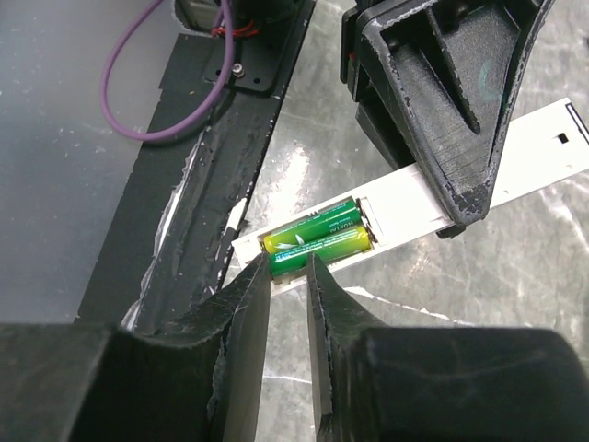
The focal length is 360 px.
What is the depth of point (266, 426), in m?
0.289
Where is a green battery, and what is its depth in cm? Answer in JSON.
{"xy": [342, 216], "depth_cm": 14.5}
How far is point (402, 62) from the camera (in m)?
0.143
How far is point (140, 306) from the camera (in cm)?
31.7
